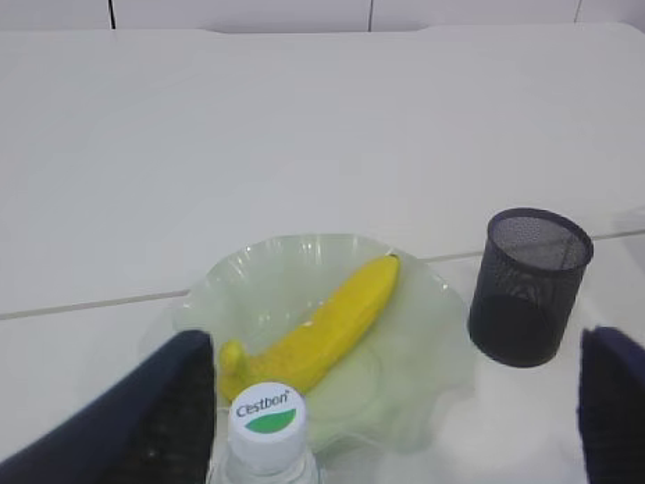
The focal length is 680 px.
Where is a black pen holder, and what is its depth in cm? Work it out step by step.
Location: (530, 287)
Edge pixels: (496, 360), (550, 213)
Span in pixels = √((550 − 496)² + (360 − 213)²) = 157 px
Actual span ≈ 12.9 cm
Distance = focal length × actual span ÷ span in pixels = 680 × 12.9 ÷ 157 = 55.9 cm
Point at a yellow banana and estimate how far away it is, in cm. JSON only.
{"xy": [331, 316], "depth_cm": 52.7}
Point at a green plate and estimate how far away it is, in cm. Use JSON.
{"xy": [412, 366], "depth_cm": 53.9}
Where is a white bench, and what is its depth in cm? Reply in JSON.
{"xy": [288, 136], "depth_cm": 83.0}
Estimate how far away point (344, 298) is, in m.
0.540
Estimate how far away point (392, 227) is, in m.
0.699
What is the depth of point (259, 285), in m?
0.562
